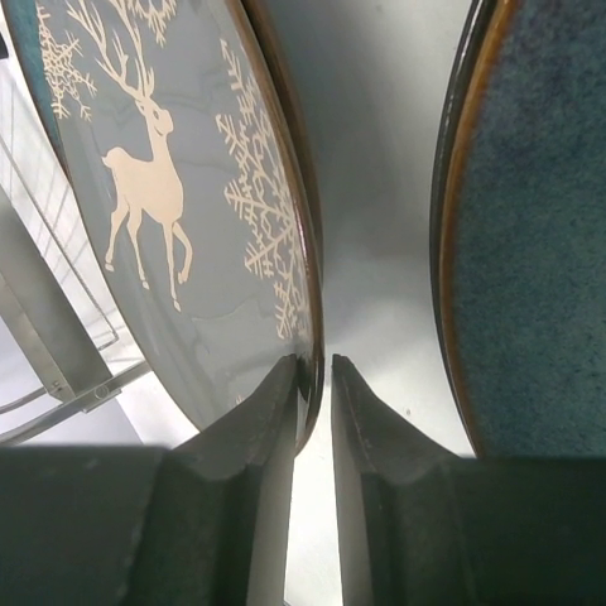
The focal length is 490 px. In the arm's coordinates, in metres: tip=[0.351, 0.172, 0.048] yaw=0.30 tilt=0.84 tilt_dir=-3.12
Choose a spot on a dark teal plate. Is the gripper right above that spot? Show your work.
Dark teal plate: pixel (575, 240)
Going straight down, the gripper lands at: (312, 367)
Error right in the picture ≈ 0.056 m
Error up in the picture ≈ 0.065 m
Picture right, in the arm's axes = (cos(yaw), sin(yaw)) = (cos(0.30), sin(0.30)) = (0.955, 0.296)
Picture up, in the arm's axes = (-sin(yaw), cos(yaw)) = (-0.296, 0.955)
Move = error right × picture right + error up × picture up = 0.056 × (0.955, 0.296) + 0.065 × (-0.296, 0.955) = (0.034, 0.079) m
Goal = tip + move = (0.351, 0.172) + (0.034, 0.079) = (0.385, 0.251) m
Length of the move = √(0.034² + 0.079²) = 0.086 m
Lined up (within 0.02 m)? 0.086 ≥ 0.02, so no
